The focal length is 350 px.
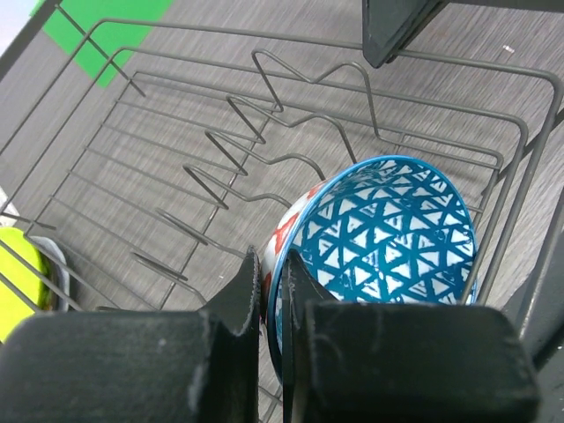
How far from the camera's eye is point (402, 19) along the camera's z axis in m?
0.168

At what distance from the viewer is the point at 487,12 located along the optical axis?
0.262 metres

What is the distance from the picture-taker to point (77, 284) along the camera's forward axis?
35.9cm

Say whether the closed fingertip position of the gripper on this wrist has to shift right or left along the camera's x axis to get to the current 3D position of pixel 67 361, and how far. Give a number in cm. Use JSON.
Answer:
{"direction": "left", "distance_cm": 1.6}

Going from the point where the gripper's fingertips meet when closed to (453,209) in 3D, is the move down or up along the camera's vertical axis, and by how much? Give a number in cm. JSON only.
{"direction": "up", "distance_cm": 2.0}

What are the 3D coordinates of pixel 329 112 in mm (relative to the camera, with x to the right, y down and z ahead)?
(39, -86, 295)

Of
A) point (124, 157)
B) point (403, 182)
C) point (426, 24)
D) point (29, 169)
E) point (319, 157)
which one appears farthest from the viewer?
point (29, 169)

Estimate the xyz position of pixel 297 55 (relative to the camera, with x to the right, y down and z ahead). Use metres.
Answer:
(0.014, -0.148, 0.322)

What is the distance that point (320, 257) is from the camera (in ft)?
0.577

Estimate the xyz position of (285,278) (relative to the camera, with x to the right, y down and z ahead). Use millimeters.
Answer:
(1, 20, 107)

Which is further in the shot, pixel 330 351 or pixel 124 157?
pixel 124 157

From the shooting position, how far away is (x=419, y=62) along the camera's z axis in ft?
0.898

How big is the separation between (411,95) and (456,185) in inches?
3.19

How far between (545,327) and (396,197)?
0.433ft

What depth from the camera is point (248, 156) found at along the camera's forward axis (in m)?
0.316

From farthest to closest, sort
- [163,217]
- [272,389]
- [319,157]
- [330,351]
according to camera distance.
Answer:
[163,217], [319,157], [272,389], [330,351]

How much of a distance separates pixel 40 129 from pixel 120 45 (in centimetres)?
15.9

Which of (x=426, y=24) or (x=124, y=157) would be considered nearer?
(x=426, y=24)

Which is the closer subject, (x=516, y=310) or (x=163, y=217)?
(x=516, y=310)

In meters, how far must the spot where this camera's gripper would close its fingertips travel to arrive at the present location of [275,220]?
0.140

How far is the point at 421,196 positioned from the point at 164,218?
252 millimetres

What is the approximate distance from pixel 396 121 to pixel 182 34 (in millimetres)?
272

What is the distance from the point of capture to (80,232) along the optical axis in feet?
1.240

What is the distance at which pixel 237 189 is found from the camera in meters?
0.312

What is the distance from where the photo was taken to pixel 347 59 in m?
0.300

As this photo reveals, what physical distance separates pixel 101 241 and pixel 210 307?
1.073 ft

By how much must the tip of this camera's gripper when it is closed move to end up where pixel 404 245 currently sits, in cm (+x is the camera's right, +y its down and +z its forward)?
(6.6, -0.2, 3.0)
